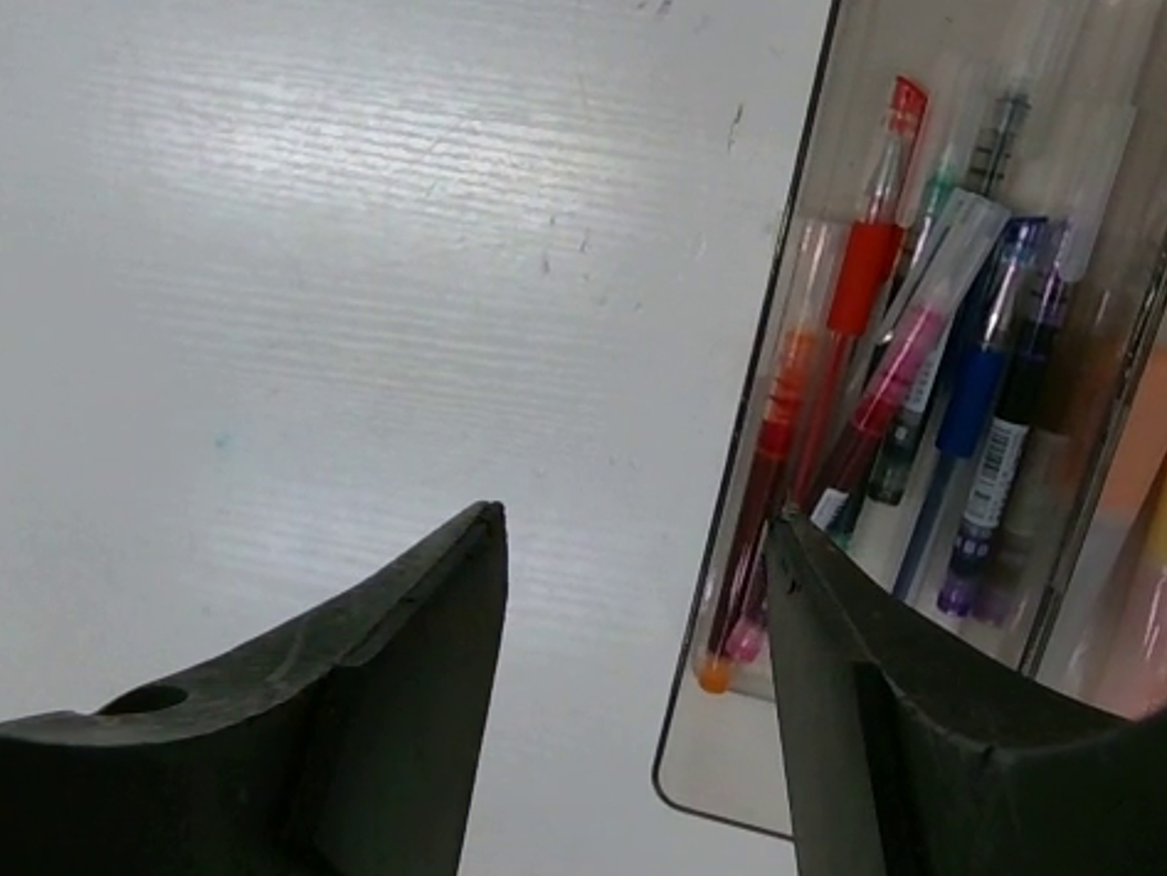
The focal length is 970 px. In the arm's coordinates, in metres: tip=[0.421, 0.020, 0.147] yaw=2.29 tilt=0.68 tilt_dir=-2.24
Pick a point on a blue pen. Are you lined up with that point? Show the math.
Blue pen: pixel (980, 371)
Where the gripper would land if it went straight down: (718, 377)
Error right in the picture ≈ 0.070 m
Error up in the picture ≈ 0.007 m
Picture right, in the arm's axes = (cos(yaw), sin(yaw)) = (cos(2.29), sin(2.29)) = (-0.659, 0.752)
Picture up, in the arm's axes = (-sin(yaw), cos(yaw)) = (-0.752, -0.659)
Move = error right × picture right + error up × picture up = 0.070 × (-0.659, 0.752) + 0.007 × (-0.752, -0.659) = (-0.051, 0.048) m
Target = tip + move = (0.421, 0.020) + (-0.051, 0.048) = (0.370, 0.068) m
Distance to move = √((-0.051)² + 0.048²) = 0.070 m
Lined up (within 0.02 m)? 0.070 ≥ 0.02, so no
